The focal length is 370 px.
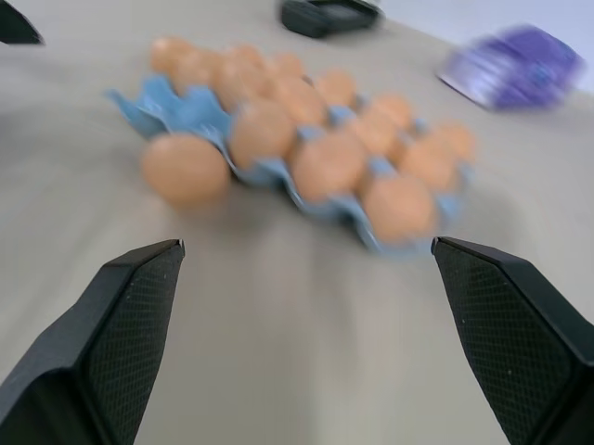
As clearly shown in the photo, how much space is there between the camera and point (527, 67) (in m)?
0.436

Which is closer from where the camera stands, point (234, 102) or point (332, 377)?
point (332, 377)

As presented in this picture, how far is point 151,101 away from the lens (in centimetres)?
27.7

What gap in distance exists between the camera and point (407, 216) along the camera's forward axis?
0.202 metres

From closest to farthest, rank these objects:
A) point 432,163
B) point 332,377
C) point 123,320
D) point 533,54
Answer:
point 123,320
point 332,377
point 432,163
point 533,54

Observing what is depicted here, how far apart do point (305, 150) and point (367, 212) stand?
0.051 m

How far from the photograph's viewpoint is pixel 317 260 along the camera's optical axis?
0.201m

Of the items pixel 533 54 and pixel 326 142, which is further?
pixel 533 54

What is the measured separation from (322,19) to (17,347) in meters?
0.558

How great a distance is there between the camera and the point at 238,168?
230 millimetres

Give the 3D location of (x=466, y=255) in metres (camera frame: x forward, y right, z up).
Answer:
(0.087, 0.041, -0.008)

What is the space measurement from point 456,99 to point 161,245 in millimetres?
472

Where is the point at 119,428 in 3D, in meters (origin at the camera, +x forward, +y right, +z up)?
(0.063, -0.030, -0.036)

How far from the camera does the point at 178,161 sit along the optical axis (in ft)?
0.680

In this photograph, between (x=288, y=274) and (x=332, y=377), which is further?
(x=288, y=274)

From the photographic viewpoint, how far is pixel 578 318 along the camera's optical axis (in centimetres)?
6.1

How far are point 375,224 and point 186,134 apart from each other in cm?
12.3

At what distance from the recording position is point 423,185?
8.26 inches

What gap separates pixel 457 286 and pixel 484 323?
0.015 metres

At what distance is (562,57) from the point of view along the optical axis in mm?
444

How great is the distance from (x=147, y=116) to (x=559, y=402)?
25.4 cm

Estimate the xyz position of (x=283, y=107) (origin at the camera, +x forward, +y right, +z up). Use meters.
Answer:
(0.257, -0.006, 0.080)

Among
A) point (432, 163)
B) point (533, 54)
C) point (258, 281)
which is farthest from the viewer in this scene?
point (533, 54)
